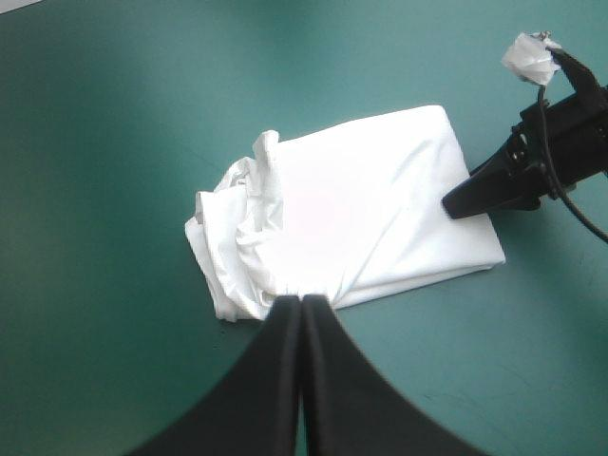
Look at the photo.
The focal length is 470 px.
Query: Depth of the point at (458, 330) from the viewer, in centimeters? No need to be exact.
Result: 40 centimeters
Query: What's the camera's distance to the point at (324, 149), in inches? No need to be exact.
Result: 18 inches
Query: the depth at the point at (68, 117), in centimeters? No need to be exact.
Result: 48 centimeters
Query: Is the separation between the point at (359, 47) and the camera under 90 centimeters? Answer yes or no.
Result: yes
